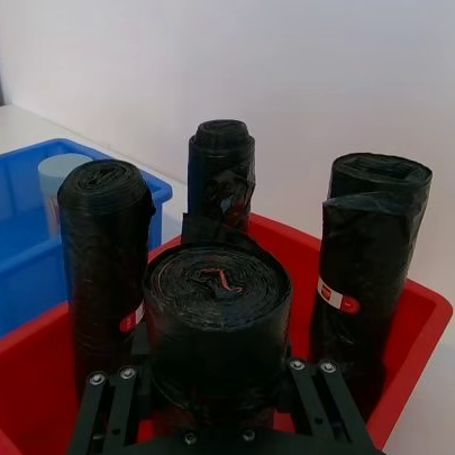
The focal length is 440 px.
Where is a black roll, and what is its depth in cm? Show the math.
Position in the image: (217, 298)
Edges: (149, 334), (285, 334)
Size in pixels = 285 − 149 = 136 px
Real size ≈ 4.0 cm
Distance = focal length × real size / size in pixels = 440 × 4.0 / 136 = 12.9 cm
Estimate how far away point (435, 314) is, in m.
0.26
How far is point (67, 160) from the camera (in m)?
0.40
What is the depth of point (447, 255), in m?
0.36
